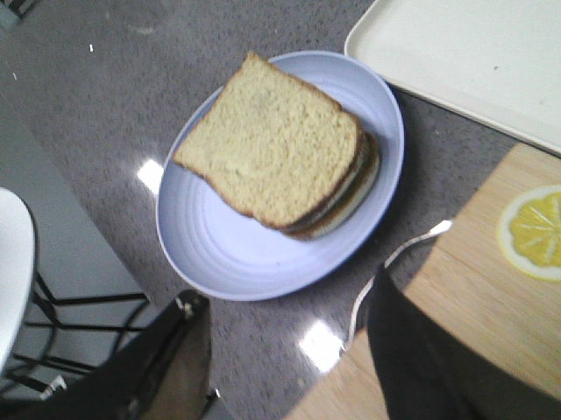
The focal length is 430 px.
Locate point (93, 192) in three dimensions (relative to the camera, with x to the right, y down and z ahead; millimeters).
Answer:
(-210, -9, 495)

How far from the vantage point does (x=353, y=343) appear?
0.272 m

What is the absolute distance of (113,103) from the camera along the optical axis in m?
0.551

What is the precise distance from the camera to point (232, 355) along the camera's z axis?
32.7 cm

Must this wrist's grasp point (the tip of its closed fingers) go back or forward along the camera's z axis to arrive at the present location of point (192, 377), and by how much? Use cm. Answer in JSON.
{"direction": "back", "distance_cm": 1.8}

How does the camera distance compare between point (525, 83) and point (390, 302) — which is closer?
point (390, 302)

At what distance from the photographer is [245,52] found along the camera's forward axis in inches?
18.27

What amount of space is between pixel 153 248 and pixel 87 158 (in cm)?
18.7

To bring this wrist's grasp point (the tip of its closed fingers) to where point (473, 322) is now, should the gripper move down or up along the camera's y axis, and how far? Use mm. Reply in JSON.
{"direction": "down", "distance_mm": 37}

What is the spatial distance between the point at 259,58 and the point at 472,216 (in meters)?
0.202

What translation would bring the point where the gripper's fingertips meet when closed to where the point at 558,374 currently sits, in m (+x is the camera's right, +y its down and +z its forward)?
(0.138, 0.056, 0.101)

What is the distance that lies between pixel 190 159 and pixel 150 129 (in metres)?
0.167

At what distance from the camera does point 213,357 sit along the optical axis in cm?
33.5

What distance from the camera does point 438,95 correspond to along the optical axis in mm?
322

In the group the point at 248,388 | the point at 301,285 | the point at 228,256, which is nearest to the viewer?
the point at 301,285

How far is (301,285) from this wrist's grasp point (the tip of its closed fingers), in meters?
0.173

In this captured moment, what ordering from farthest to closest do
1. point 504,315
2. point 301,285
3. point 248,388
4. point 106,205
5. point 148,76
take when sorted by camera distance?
point 148,76, point 106,205, point 248,388, point 301,285, point 504,315

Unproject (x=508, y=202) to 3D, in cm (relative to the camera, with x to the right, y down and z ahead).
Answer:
(13.7, 0.2, 25.8)

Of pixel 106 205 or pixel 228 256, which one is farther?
pixel 106 205

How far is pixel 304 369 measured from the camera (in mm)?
297

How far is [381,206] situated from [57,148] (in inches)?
18.38

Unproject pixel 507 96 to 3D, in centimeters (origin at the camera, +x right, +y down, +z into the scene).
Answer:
(15.7, -7.1, 29.9)

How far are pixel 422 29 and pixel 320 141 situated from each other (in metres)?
0.145

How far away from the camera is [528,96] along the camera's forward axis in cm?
29.2

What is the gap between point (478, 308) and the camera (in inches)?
9.68

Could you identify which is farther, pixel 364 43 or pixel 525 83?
pixel 364 43

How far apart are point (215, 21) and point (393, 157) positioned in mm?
321
